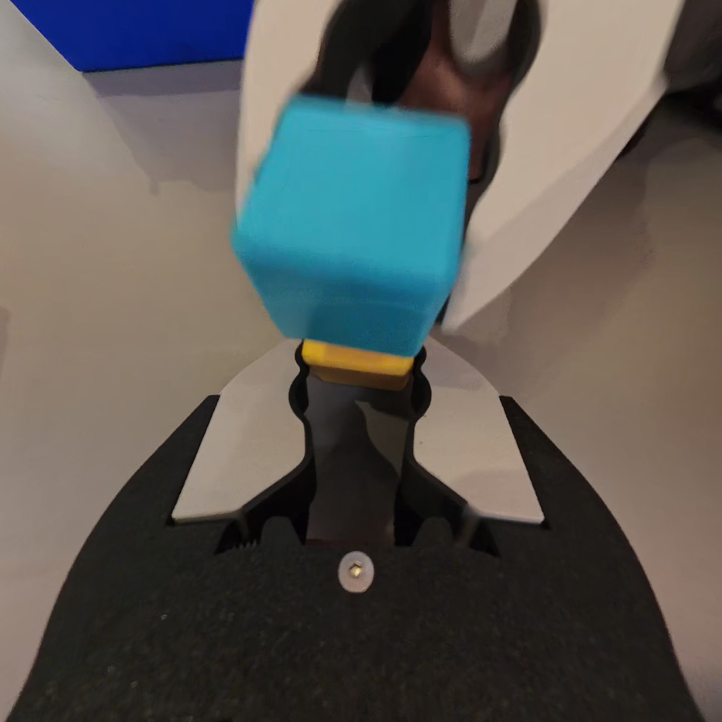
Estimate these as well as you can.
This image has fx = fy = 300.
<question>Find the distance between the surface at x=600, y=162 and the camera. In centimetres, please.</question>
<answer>5.7 centimetres.</answer>
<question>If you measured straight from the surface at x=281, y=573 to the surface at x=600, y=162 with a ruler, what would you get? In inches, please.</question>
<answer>3.6 inches.</answer>
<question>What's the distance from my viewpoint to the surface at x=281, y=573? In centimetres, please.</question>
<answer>4.9 centimetres.</answer>
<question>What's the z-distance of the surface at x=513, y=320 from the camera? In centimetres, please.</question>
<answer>15.3 centimetres.</answer>
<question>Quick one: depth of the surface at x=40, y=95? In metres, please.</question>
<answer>0.219 metres.</answer>
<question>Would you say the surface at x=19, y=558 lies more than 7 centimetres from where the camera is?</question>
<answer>Yes.</answer>
